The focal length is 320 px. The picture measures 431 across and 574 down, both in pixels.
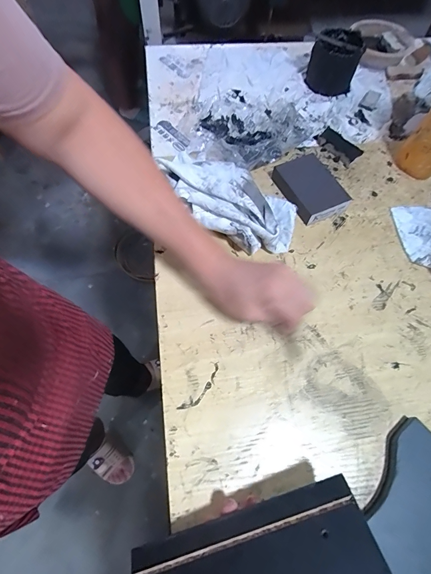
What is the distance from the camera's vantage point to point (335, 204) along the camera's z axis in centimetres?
43.3

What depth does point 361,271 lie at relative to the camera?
41.7cm

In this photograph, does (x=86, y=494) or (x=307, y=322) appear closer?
(x=307, y=322)

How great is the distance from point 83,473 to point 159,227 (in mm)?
1053

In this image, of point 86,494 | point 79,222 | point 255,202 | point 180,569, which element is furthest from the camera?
point 79,222

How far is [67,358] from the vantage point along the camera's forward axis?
510 mm

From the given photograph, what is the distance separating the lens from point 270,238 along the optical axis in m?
0.393

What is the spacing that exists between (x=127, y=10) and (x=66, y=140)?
1.490 m

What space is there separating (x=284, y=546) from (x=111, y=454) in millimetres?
902

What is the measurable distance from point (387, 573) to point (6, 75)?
0.436 metres

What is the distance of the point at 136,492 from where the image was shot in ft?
3.386

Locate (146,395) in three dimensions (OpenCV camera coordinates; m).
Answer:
(-0.253, 0.398, 1.162)

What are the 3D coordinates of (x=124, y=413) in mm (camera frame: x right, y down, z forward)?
(-318, 446, 1113)

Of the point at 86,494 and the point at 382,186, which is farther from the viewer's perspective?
the point at 86,494

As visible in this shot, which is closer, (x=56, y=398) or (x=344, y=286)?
(x=344, y=286)

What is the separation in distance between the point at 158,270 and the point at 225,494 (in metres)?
0.256

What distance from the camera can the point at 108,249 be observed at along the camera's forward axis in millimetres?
1476

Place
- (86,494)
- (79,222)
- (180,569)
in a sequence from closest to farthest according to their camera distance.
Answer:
(180,569) → (86,494) → (79,222)

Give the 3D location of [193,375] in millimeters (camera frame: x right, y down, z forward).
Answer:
(-24, 99, 352)

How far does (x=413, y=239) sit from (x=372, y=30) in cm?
54.3

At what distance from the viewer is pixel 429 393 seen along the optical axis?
356 mm

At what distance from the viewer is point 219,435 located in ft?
1.076

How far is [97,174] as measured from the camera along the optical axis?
0.309 m
